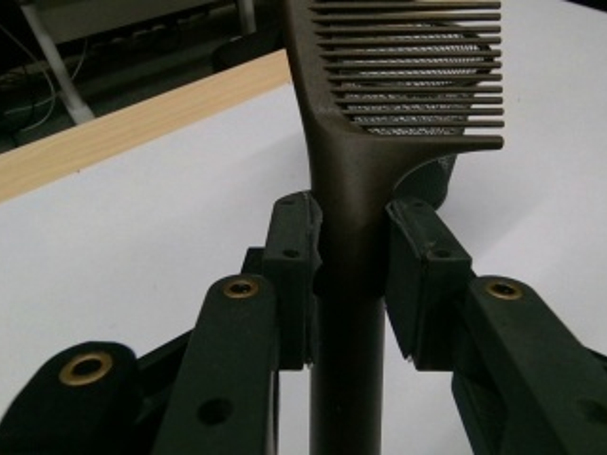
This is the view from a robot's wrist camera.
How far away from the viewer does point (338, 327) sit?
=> 9.8 centimeters.
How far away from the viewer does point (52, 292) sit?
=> 24.0 centimeters.
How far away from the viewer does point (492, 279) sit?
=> 7.4 centimeters.
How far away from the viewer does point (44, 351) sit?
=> 21.6 centimeters.
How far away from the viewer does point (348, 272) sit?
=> 9.8 centimeters.
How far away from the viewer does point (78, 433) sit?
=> 5.0 centimeters.
